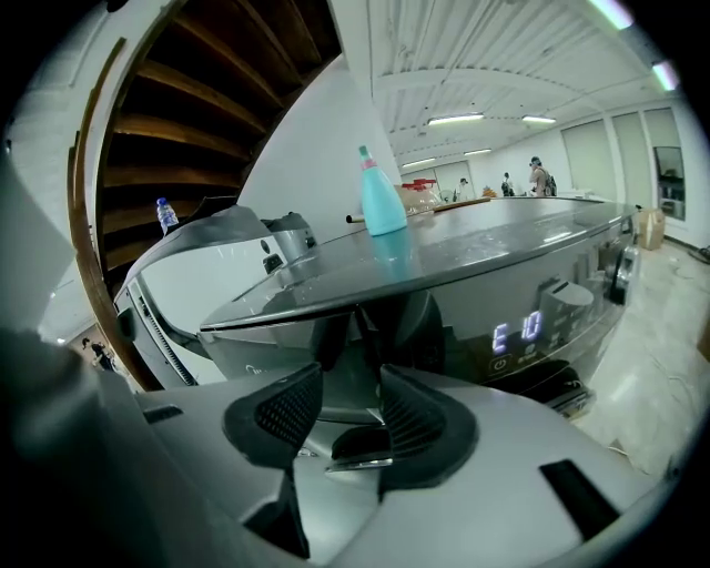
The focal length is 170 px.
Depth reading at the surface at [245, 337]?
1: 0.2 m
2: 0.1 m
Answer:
2
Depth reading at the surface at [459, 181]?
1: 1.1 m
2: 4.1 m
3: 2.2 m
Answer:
2
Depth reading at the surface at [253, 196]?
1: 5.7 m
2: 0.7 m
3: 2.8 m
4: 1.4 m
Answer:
4
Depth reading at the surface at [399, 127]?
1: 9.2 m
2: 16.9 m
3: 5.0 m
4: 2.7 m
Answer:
4
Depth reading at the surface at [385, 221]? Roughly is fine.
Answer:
0.3 m.
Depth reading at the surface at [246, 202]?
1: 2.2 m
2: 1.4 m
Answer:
2
